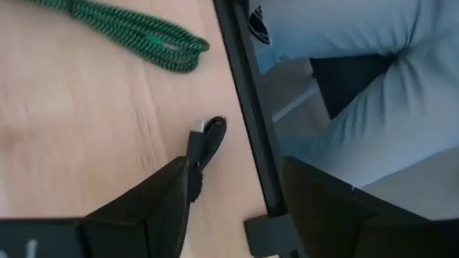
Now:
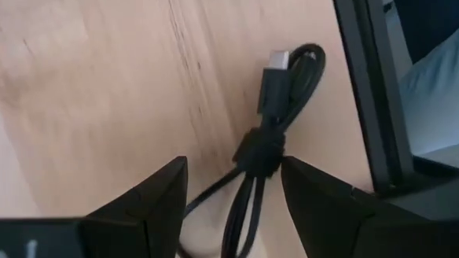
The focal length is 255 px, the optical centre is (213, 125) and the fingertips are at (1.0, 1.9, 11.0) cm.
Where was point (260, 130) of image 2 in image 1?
[188, 172]
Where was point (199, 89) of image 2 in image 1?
[148, 144]
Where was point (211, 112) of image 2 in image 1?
[156, 158]
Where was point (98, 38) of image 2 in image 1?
[80, 107]
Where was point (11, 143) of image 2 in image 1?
[0, 179]
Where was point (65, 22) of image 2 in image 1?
[57, 95]
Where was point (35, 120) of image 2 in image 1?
[23, 163]
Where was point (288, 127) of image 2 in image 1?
[204, 168]
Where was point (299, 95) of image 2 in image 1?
[210, 148]
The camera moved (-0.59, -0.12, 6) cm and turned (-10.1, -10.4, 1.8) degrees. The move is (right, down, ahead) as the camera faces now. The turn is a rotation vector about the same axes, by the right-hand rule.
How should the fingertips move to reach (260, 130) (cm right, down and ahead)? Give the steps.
Match in image 1: (188, 172)
Lens distortion: small
Corrected for the turn = (188, 172) rotated by (10.1, 10.4, -1.8) degrees = (235, 126)
Disparity in x = 235 - 260 = -25 px
Pixels from centre = 235 - 213 = 22 px
Depth = (focal length · move right - pixels from centre · move ahead) / disparity = (255 · (-0.59) - 22 · 6) / (-25) = (-150.45 - 132) / (-25) = -282.45 / (-25) = 11.3 cm
Right of the camera = (x - centre x) · depth / focal length = (260 - 213) · 11.3 / 255 = 2.1 cm
Down from the camera = (y - centre y) · depth / focal length = (130 - 125) · 11.3 / 255 = 0.2 cm
From the fingertips = (right, down, depth) - fingertips = (2.1, 0.2, 11.3) - (1.0, 1.9, 11.0) = (1.1, -1.7, 0.3) cm
Between the fingers? maybe
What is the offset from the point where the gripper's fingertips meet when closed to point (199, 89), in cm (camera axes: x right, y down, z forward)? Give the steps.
Match in image 1: (148, 144)
Lens distortion: small, but the parallax is too slight for a reliable depth
Depth ≈ 11.3 cm
Right of the camera = (x - centre x) · depth / focal length = (199 - 213) · 11.3 / 255 = -0.6 cm
Down from the camera = (y - centre y) · depth / focal length = (89 - 125) · 11.3 / 255 = -1.6 cm
From the fingertips = (right, down, depth) - fingertips = (-0.6, -1.6, 11.3) - (1.0, 1.9, 11.0) = (-1.6, -3.5, 0.3) cm
Between the fingers? no
